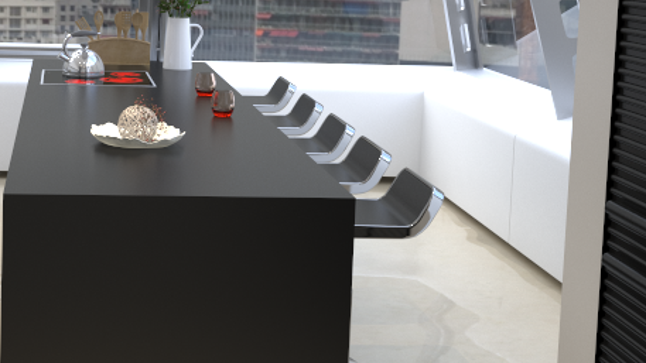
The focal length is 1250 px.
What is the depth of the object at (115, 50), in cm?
713.9
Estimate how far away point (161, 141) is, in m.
4.411
